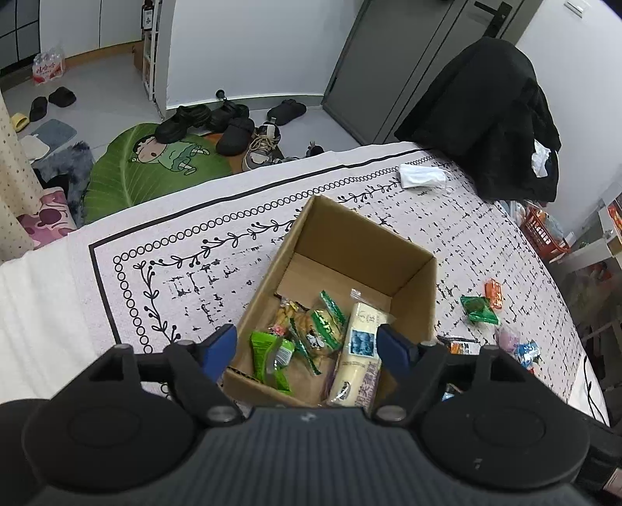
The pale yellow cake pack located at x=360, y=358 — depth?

about 26.9 centimeters

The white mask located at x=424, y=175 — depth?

about 49.6 centimeters

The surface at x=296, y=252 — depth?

about 36.2 centimeters

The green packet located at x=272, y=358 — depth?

about 24.7 centimeters

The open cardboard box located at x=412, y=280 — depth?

about 32.2 centimeters

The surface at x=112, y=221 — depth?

about 30.2 centimeters

